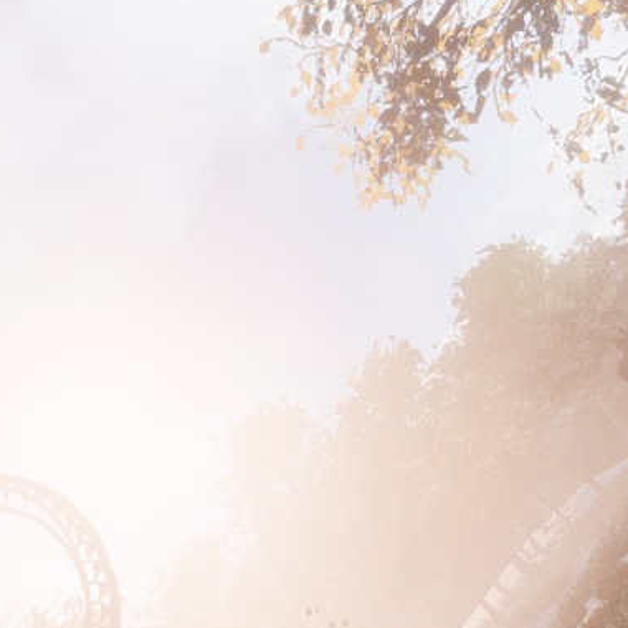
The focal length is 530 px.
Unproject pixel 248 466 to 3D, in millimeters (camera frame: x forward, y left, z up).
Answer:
(72234, 8561, -20613)

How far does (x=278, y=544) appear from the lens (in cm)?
5899

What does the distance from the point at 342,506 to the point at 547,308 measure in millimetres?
36006

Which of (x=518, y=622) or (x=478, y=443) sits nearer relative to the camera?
(x=518, y=622)

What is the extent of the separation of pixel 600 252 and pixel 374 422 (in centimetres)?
3625

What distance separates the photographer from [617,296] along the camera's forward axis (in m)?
51.3

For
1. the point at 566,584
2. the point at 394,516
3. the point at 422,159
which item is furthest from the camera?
the point at 394,516

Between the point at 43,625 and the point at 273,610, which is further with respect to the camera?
the point at 273,610

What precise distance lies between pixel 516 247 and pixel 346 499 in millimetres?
37239

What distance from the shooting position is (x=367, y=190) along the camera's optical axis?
86.9 ft

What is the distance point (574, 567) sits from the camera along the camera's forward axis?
55.6 meters

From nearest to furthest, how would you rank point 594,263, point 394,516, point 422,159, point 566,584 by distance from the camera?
point 422,159 < point 566,584 < point 594,263 < point 394,516

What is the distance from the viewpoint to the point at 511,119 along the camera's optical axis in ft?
86.1

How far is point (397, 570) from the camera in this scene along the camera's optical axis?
5561 cm

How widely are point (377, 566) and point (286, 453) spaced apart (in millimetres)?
19711

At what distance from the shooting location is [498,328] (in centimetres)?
5873

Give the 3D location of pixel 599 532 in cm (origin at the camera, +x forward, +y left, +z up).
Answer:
(5995, -3321, -2534)

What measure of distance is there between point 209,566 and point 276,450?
15.9m

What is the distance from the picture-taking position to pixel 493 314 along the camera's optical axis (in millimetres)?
57508

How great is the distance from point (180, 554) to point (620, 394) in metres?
53.9

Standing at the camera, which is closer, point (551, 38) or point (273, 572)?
point (551, 38)

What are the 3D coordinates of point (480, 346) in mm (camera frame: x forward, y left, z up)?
(77398, -24897, -4733)

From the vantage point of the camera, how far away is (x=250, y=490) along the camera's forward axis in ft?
236
